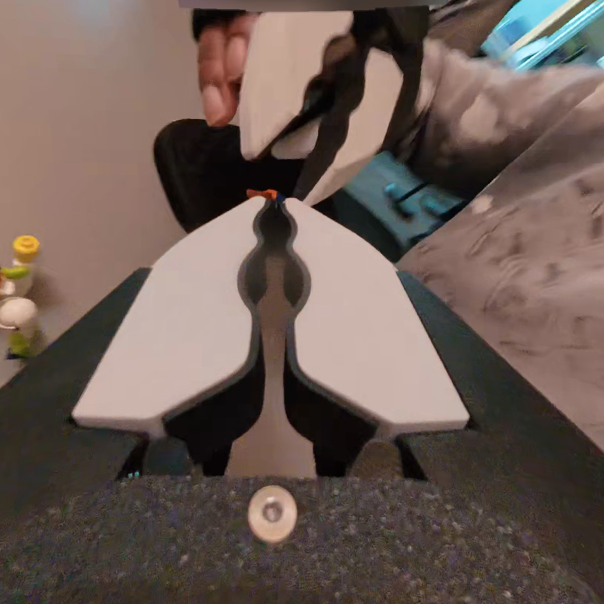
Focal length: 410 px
**Ranking pixel (561, 126) and pixel (369, 366) by distance from the camera, which comes out farther?**
pixel (561, 126)

**Ranking pixel (576, 283) and pixel (326, 348) by distance from the camera, which comes out farther?**
pixel (576, 283)

**Ranking pixel (254, 456) and pixel (446, 262) by distance from the camera, which comes out farther?**
pixel (446, 262)

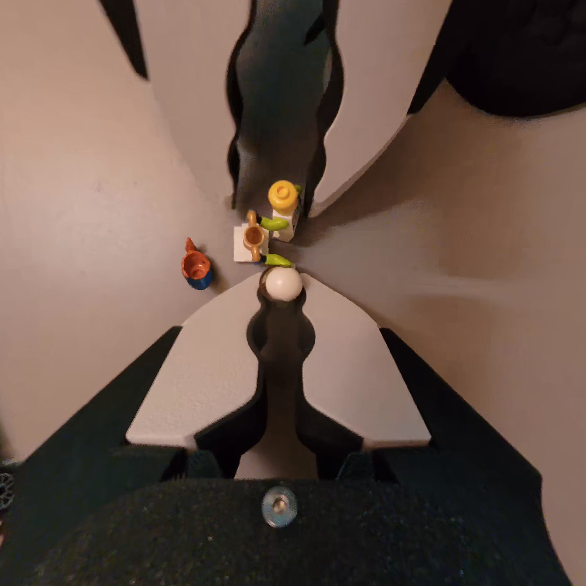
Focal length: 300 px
**Ranking pixel (353, 178) and pixel (105, 307) by distance from the camera, which comes out farther?**
pixel (105, 307)

**Ranking pixel (143, 203) and pixel (162, 516) by distance from the camera, which comes out farther?**
pixel (143, 203)

